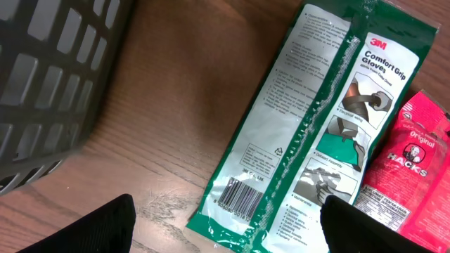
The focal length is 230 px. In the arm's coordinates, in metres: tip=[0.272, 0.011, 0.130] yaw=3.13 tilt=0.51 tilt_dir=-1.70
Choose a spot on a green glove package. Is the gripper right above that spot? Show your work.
Green glove package: at (355, 48)
Where the gripper would land: (214, 168)
Offset right in the image ≈ 0.137 m
Offset up in the image ≈ 0.120 m
Image right, in the arm's axes = (cos(yaw), sin(yaw)) = (cos(3.13), sin(3.13)) = (-1.000, 0.012)
Image up, in the arm's axes = (-sin(yaw), cos(yaw)) = (-0.012, -1.000)
Move = offset right × image right + offset up × image up = 0.137 × (-1.000, 0.012) + 0.120 × (-0.012, -1.000) = (-0.138, -0.118) m
New position = tip + move = (0.272, 0.011) + (-0.138, -0.118) = (0.134, -0.107) m
Length of the move = √((-0.138)² + (-0.118)²) = 0.182 m
Lined up (within 0.02 m)? 0.182 ≥ 0.02, so no
